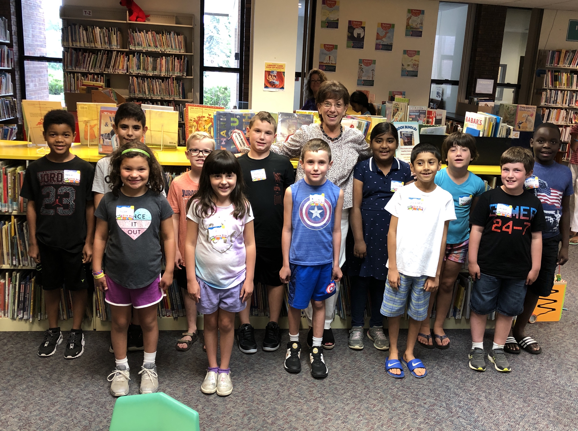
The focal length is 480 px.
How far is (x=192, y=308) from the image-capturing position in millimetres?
2820

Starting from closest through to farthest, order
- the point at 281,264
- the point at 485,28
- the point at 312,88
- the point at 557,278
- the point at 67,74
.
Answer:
1. the point at 281,264
2. the point at 557,278
3. the point at 312,88
4. the point at 67,74
5. the point at 485,28

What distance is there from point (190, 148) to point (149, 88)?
5.25m

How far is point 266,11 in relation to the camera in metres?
4.13

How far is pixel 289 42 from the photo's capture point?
4.21 meters

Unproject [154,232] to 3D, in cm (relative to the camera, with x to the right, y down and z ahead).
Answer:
(-64, 8, 227)

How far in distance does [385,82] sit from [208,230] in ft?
21.7

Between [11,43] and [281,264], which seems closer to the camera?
[281,264]

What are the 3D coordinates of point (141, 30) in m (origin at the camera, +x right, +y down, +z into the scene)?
(-2.22, -2.79, 7.16)

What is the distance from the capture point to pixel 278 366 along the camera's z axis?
2.65 m

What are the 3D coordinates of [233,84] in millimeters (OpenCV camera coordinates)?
(-971, -2277, 8281)

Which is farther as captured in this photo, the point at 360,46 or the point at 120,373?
the point at 360,46

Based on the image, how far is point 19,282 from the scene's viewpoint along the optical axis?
111 inches

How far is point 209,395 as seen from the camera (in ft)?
7.73

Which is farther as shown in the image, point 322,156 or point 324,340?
point 324,340

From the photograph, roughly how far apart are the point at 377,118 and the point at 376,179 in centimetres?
78

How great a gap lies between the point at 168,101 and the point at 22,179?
502 centimetres

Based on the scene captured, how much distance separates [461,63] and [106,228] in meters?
8.93

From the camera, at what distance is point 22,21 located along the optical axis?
7445mm

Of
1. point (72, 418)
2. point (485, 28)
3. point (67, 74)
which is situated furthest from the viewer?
point (485, 28)

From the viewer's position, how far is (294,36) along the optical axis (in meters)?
4.22

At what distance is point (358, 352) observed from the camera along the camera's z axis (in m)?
2.86

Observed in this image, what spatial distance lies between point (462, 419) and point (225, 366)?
3.85 feet
